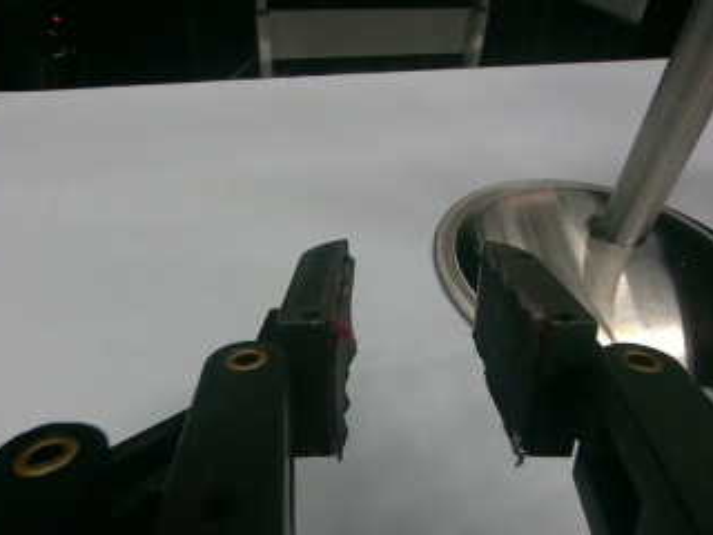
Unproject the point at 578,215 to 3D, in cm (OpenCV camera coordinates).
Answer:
(10.7, -2.5, 23.0)

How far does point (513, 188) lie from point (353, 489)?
17.6 cm

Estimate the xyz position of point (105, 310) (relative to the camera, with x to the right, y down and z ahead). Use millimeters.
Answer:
(-92, 16, 180)

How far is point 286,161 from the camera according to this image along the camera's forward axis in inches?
10.80

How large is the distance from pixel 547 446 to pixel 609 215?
14.8 centimetres

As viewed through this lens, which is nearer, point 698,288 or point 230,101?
point 698,288

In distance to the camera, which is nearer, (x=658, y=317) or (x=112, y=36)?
(x=658, y=317)

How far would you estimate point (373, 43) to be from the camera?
5.132 feet

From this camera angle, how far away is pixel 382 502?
130 millimetres

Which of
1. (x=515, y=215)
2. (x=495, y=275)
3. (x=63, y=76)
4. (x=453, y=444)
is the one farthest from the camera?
(x=63, y=76)

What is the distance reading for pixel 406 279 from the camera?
0.200m

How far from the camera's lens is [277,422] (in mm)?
60

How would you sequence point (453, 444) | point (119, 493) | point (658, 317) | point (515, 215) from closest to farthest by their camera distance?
point (119, 493), point (453, 444), point (658, 317), point (515, 215)

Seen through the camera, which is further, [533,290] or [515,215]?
[515,215]

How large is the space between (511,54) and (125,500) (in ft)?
6.948

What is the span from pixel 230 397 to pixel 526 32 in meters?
2.120

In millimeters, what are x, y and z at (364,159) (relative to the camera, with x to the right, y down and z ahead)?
(5, -62, 280)

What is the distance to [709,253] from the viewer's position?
8.21 inches

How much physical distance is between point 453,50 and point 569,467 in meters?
1.723

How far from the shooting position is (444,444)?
143 millimetres

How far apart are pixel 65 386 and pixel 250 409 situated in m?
0.123

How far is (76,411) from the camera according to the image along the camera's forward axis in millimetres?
148

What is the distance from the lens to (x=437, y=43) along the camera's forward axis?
1.613m
